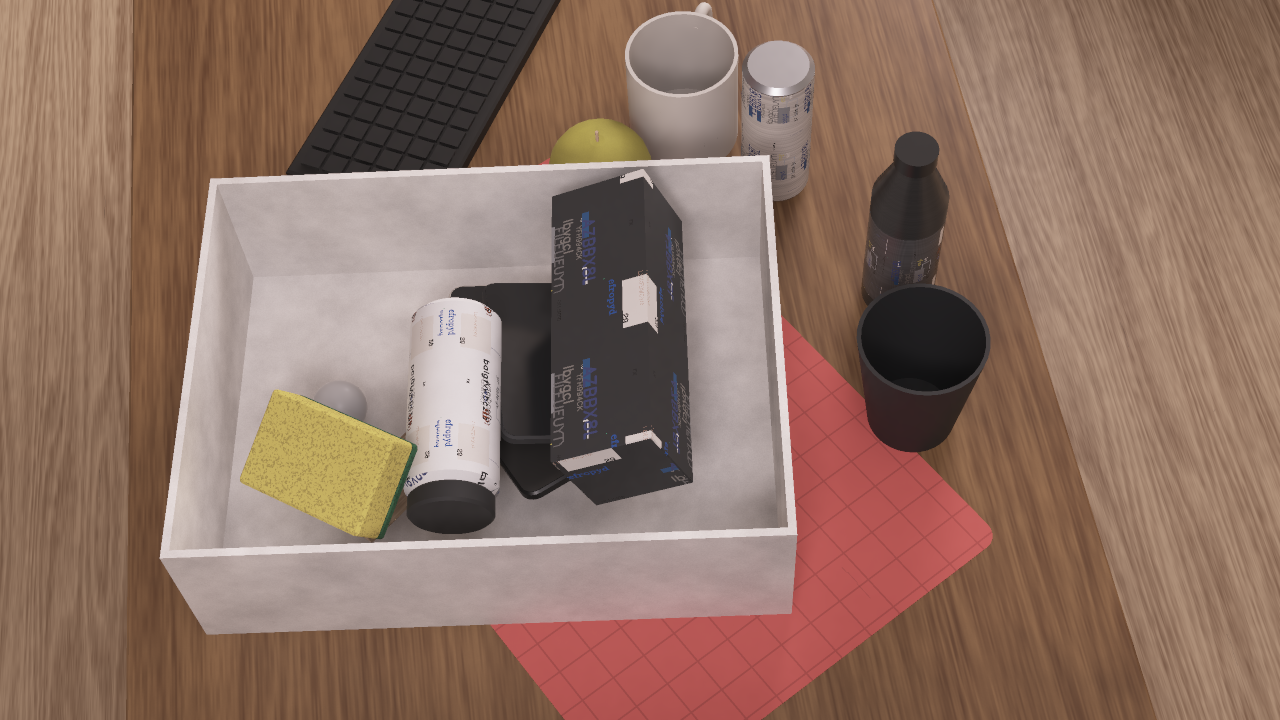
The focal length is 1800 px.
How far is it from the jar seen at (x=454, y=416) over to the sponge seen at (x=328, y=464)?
Roughly 0.09 m

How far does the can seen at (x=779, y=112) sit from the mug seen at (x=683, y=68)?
Roughly 0.16 m

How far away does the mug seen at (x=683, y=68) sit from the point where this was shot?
Roughly 1.45 m

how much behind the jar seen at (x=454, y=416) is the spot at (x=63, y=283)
Roughly 1.01 m

